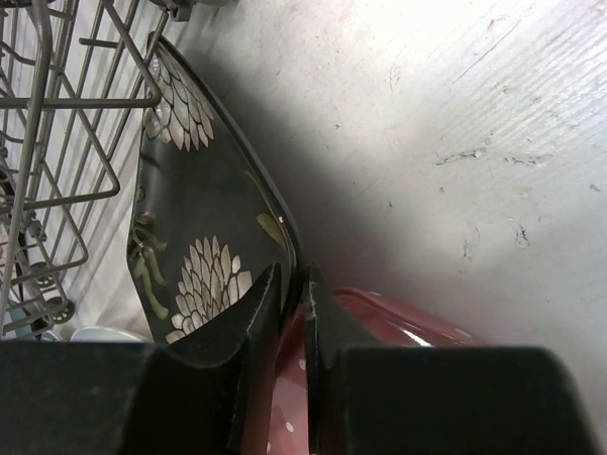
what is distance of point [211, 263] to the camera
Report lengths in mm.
228
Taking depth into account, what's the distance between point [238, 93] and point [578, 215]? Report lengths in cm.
17.3
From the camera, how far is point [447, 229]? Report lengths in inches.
6.2
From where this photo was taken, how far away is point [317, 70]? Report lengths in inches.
7.2
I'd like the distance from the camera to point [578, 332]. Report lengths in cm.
13.3
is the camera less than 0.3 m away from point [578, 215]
yes
